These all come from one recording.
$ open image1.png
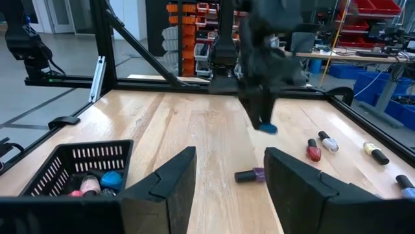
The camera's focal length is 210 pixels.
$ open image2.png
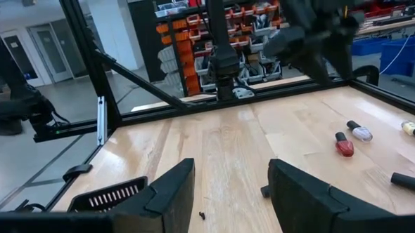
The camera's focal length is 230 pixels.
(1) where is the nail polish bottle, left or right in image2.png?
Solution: right
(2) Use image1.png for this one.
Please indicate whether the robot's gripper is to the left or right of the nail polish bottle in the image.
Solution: right
